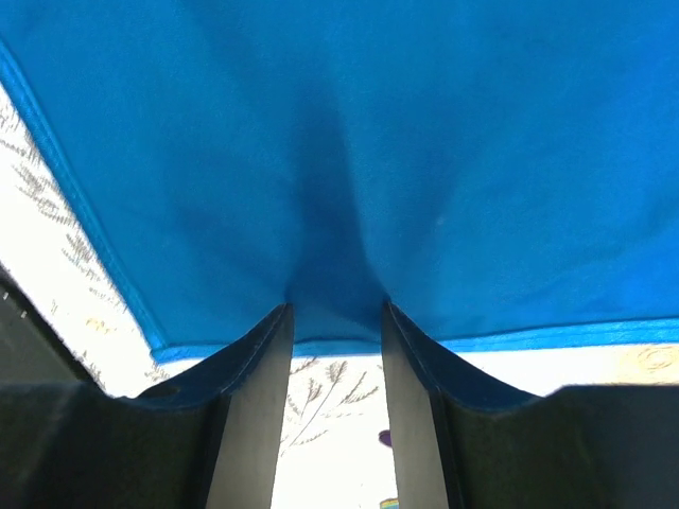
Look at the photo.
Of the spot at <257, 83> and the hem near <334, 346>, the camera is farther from the hem near <334, 346>.
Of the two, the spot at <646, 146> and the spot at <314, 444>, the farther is the spot at <314, 444>.
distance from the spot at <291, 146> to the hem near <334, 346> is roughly 8.0cm
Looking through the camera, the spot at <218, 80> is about 11.1cm away.
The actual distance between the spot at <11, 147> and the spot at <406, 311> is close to 14.0cm.
